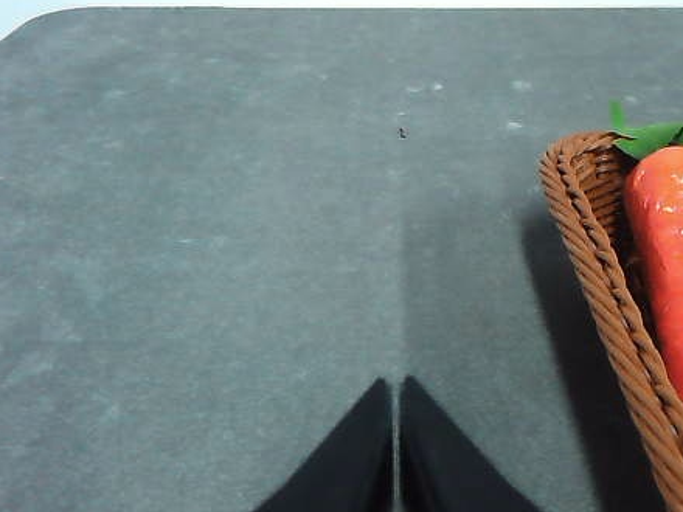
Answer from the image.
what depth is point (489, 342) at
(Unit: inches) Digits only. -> 12.1
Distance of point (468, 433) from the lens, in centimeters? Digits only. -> 26.8
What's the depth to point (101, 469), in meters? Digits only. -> 0.265
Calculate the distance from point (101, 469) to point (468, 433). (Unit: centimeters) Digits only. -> 13.3
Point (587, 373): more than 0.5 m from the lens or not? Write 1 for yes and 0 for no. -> 0
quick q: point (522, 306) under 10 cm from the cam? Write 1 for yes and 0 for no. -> 0
